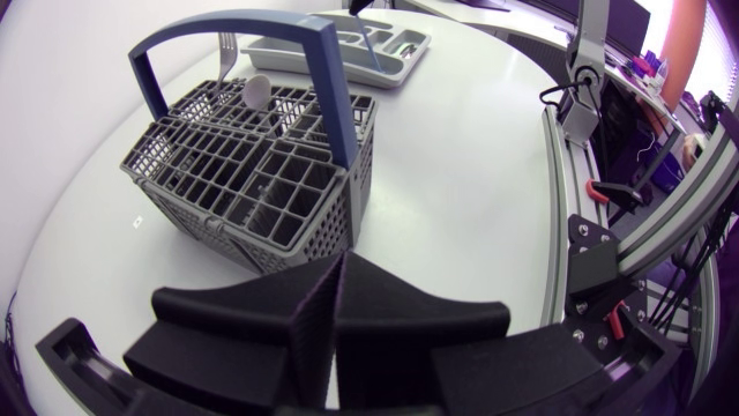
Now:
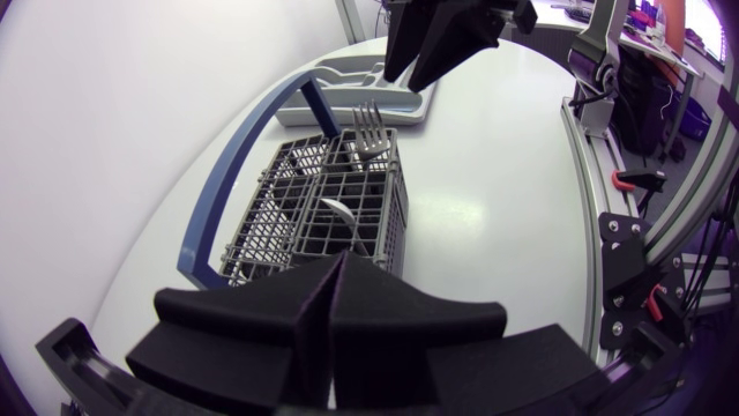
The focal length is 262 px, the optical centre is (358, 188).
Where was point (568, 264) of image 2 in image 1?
[525, 267]
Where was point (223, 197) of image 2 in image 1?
moved
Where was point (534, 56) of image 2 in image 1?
[526, 63]
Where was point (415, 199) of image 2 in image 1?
[372, 162]
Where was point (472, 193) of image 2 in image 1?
[435, 170]
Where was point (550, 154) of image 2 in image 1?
[523, 154]
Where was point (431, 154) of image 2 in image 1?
[399, 122]
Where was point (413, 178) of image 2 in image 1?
[375, 141]
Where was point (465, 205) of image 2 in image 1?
[425, 180]
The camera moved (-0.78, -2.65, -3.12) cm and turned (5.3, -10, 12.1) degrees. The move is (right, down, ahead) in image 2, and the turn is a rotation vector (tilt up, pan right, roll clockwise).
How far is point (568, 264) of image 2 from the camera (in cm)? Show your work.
Same point in image 1: (525, 267)
Lens distortion: too large to triangulate
Estimated depth ≈ 22.8 cm
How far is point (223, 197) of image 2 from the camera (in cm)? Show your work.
Same point in image 1: it moved, so can't triangulate
Estimated depth ≈ 12.7 cm
